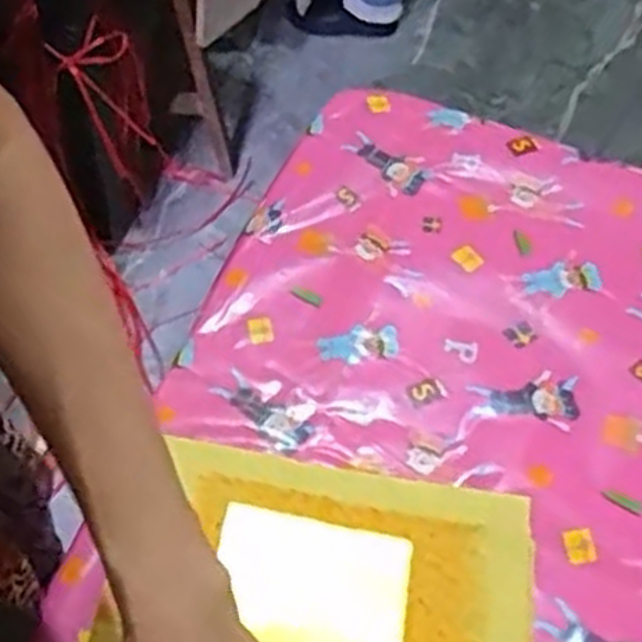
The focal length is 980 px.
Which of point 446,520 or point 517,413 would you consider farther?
point 517,413

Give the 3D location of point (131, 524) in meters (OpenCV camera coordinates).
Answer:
(-0.080, 0.086, 0.412)

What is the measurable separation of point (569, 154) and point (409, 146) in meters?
0.128

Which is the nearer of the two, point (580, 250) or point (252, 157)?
point (580, 250)

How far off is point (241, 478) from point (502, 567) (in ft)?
0.501

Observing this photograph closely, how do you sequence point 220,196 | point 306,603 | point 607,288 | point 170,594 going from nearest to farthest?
point 170,594 → point 306,603 → point 607,288 → point 220,196

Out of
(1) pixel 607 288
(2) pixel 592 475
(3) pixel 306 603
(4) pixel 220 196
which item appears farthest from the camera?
(4) pixel 220 196

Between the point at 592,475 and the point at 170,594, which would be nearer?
the point at 170,594

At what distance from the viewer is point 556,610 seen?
0.632 m

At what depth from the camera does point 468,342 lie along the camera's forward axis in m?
0.722

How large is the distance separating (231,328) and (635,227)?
0.327m

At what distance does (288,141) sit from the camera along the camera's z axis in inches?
71.31

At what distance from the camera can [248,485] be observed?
0.575 metres

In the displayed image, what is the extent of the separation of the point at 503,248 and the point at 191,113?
0.971 metres

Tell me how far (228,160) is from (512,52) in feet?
2.102

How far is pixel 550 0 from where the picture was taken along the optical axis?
6.486 feet

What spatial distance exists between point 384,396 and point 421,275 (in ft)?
0.348

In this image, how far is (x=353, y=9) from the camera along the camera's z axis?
1.843 metres

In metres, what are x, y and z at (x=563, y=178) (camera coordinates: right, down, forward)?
(0.194, -0.115, 0.808)

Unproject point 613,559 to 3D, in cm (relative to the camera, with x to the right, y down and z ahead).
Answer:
(18.2, 14.9, 65.0)

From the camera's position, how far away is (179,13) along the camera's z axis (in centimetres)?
149.3

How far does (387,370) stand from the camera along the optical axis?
2.333ft

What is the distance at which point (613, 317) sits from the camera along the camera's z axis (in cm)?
74.0
